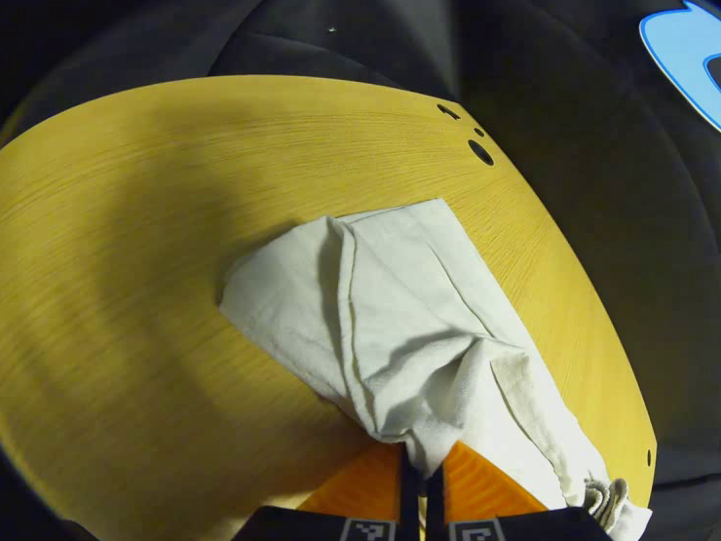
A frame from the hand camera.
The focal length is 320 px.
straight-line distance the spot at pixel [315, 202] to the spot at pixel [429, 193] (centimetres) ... 12.7
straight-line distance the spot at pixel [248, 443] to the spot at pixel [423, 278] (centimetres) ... 13.7
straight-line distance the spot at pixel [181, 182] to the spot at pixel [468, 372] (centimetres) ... 18.4
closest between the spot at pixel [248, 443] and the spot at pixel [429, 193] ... spot at pixel [248, 443]
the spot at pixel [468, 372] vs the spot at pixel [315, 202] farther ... spot at pixel [315, 202]
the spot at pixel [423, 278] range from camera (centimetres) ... 18.3
